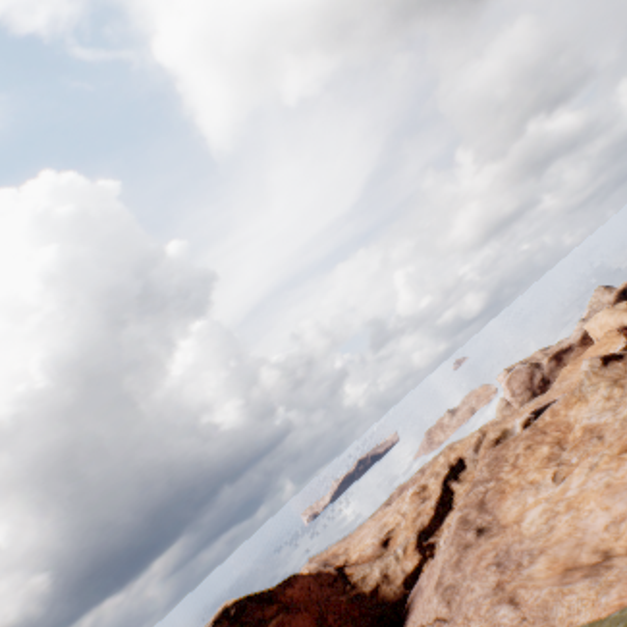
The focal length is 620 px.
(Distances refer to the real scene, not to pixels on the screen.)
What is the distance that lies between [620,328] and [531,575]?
5371cm

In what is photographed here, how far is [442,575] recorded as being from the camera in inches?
1422

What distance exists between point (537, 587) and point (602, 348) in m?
50.8

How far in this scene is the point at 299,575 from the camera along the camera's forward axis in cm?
4840

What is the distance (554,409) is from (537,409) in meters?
4.27

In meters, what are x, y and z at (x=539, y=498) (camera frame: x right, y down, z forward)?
(14.26, 11.67, 37.58)

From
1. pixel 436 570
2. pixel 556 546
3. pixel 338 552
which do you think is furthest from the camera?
pixel 338 552

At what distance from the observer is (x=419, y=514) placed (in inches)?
2361

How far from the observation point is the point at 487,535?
3741cm

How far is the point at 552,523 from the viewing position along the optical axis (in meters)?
29.7

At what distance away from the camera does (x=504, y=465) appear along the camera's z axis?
153ft

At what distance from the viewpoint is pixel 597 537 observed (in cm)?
2555

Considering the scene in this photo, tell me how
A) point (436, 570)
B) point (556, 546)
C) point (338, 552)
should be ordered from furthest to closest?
point (338, 552) > point (436, 570) > point (556, 546)

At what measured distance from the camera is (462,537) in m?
39.6

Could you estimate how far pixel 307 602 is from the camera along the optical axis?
1805 inches

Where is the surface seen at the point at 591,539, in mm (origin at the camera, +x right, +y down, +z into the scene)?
(12054, 9780, 25687)

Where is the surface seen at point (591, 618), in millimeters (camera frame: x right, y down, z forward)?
(9286, 10161, 19763)

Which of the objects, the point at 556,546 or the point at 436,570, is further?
the point at 436,570

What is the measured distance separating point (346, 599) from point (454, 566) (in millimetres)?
18179

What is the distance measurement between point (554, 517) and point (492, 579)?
180 inches

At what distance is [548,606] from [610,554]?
12.9 feet

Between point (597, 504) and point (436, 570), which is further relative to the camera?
point (436, 570)
